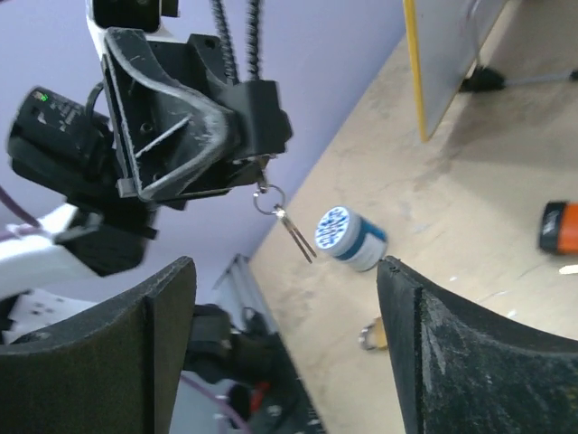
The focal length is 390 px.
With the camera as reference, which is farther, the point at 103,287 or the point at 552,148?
the point at 103,287

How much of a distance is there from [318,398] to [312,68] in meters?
0.552

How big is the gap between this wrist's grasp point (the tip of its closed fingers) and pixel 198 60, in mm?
157

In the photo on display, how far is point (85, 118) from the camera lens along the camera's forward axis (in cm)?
28.1

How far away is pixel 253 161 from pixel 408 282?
11.6 cm

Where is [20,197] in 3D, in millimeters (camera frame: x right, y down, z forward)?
(-449, -32, 653)

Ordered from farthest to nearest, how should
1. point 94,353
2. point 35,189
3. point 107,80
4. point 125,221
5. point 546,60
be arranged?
1. point 35,189
2. point 546,60
3. point 125,221
4. point 107,80
5. point 94,353

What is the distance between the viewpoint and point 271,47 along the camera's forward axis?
2.259ft

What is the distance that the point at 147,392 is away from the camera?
0.094 meters

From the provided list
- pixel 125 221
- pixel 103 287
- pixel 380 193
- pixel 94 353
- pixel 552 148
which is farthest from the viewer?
pixel 103 287

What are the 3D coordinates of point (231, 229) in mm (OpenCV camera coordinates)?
(-117, 25, 802)

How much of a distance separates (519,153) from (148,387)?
0.435 metres

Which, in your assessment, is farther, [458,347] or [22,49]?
[22,49]

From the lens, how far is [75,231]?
1.109 feet

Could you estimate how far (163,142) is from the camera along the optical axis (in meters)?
0.205

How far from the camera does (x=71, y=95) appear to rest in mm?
616

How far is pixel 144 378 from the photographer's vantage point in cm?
9.3

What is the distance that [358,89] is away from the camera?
2.494 feet

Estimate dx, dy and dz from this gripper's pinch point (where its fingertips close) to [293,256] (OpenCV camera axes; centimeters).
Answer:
(0.8, 5.0, 52.4)

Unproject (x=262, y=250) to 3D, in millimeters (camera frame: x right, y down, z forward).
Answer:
(-53, 65, 776)

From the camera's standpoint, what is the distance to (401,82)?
0.653 metres

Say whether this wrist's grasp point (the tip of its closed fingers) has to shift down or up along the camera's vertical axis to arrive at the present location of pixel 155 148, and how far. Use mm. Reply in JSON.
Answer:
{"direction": "up", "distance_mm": 54}

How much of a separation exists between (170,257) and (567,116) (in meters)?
0.680

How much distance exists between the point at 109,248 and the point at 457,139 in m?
0.416

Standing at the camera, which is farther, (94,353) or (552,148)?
(552,148)

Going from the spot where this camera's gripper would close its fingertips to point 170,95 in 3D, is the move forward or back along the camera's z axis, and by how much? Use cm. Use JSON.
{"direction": "forward", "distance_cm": 4.1}

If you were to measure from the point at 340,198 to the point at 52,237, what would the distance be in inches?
16.46
